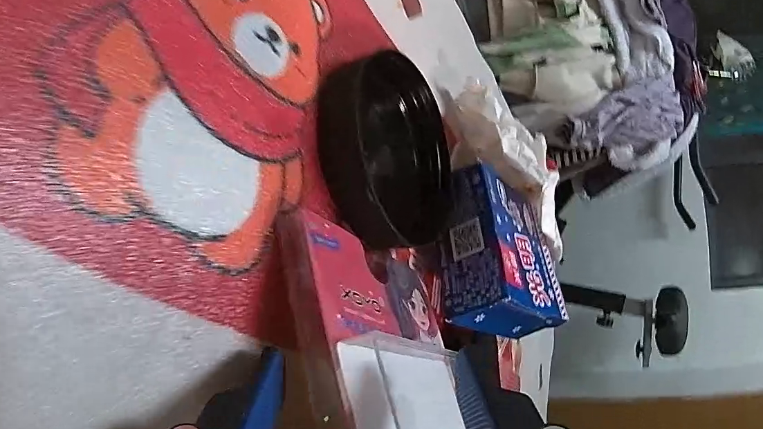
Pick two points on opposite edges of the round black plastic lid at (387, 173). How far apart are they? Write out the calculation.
Actual span ≈ 8.4 cm
Edges: (362, 56), (404, 248)
Span in the image = sqrt((404 - 362)^2 + (248 - 56)^2) = 197 px
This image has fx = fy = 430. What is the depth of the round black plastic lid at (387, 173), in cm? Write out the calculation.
Distance = focal length * actual span / span in the image = 430 * 8.4 / 197 = 18.3 cm
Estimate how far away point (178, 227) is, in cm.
11.2
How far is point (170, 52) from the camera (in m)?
0.11
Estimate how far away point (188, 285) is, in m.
0.11
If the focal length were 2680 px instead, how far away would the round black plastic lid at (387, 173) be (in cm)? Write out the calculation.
Distance = focal length * actual span / span in the image = 2680 * 8.4 / 197 = 114.3 cm
